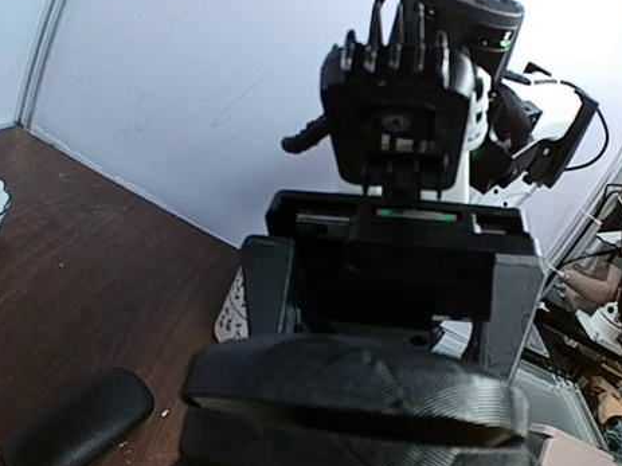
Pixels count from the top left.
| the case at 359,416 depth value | 2.0 inches |
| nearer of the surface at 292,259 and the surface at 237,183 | the surface at 292,259 |
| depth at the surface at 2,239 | 18.9 inches |
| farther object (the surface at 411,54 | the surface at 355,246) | the surface at 355,246 |
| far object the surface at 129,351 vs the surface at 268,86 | the surface at 268,86 |
